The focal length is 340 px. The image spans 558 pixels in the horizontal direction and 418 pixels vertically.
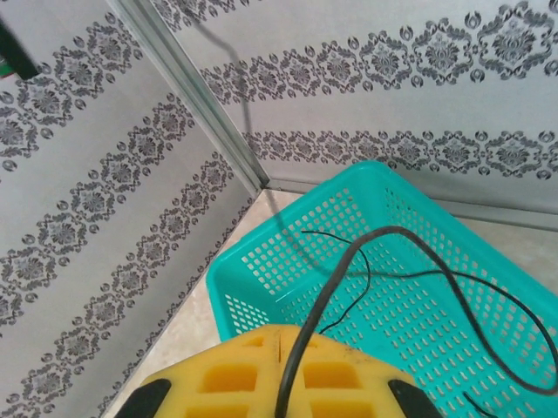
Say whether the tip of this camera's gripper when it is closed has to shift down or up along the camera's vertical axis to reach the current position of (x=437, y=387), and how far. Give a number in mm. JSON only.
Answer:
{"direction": "down", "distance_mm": 138}

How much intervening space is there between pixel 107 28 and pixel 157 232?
0.318 m

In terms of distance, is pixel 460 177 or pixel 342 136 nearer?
pixel 460 177

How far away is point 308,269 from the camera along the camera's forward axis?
47.8 centimetres

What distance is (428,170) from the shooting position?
1.538ft

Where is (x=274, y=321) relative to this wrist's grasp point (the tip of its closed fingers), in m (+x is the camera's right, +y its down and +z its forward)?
(-0.007, 0.111, 0.365)

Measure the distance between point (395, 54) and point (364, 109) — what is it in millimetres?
90

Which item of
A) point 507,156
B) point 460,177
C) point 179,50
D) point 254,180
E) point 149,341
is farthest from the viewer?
point 254,180

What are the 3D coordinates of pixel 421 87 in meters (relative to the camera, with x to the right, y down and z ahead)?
(0.158, -0.139, 0.377)

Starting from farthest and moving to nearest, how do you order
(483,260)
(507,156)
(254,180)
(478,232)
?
(254,180) → (478,232) → (507,156) → (483,260)

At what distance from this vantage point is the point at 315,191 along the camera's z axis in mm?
442

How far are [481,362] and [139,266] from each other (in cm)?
50.0

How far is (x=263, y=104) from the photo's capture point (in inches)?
21.35

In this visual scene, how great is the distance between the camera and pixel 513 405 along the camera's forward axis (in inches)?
11.78

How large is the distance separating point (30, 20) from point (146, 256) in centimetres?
36.1

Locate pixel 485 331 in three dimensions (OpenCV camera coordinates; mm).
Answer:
(206, 119, 340)

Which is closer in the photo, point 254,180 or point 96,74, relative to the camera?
point 96,74

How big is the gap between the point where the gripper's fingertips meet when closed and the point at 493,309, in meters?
0.298

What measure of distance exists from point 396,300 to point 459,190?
18.2cm

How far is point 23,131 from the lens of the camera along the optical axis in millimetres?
428

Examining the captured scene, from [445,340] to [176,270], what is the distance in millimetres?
456

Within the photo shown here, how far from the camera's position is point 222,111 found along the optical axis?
0.611 meters

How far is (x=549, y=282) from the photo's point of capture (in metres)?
0.350

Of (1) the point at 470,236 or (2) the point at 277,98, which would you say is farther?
(2) the point at 277,98

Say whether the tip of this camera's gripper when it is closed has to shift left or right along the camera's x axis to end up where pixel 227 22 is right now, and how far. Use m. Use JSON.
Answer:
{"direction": "left", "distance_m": 0.068}

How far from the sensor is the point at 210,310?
1.764 feet

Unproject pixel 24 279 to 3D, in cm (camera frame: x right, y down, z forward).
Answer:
(-34.1, 9.0, 45.5)
